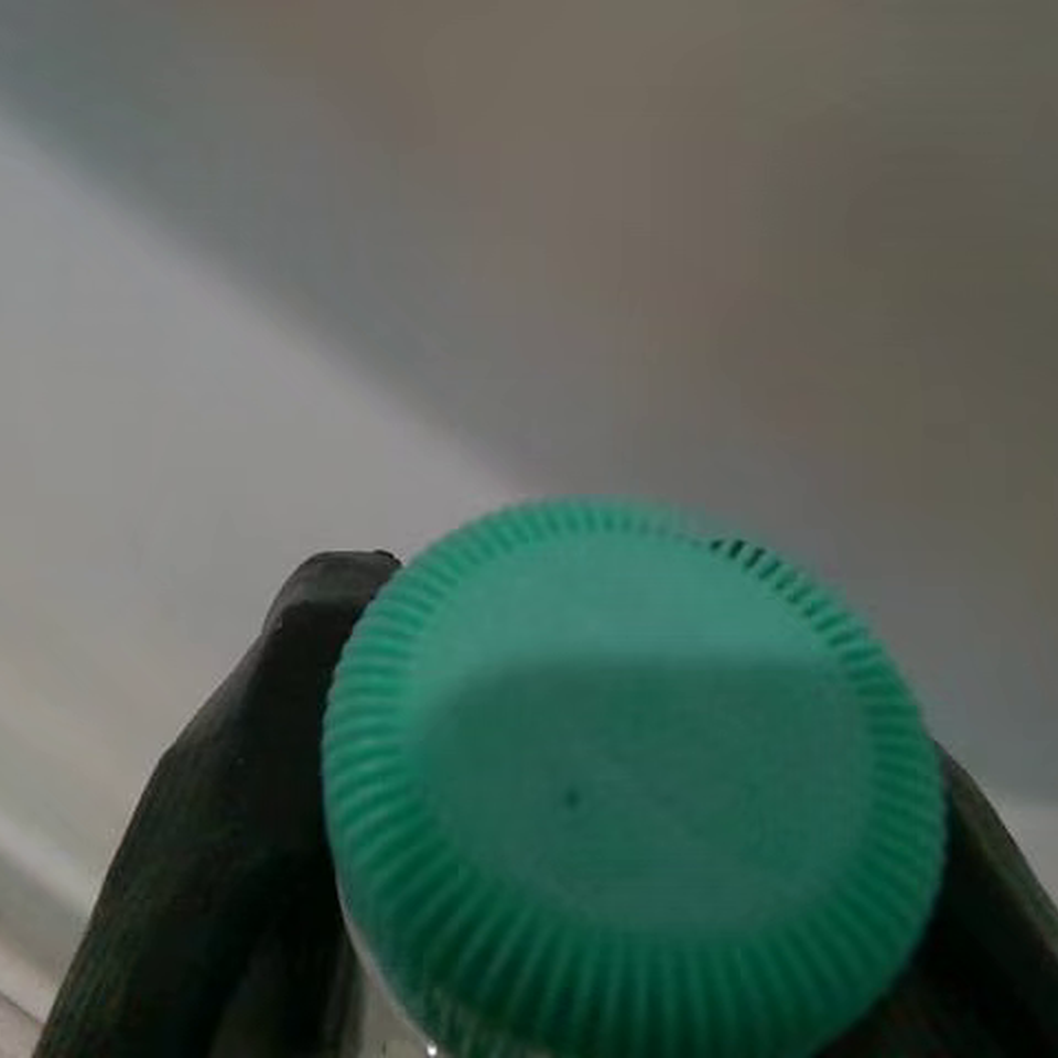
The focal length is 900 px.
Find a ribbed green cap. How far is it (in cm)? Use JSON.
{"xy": [638, 794], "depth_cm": 5.8}
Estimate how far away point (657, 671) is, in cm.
6.0
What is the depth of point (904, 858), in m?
0.060
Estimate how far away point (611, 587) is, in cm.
6.3
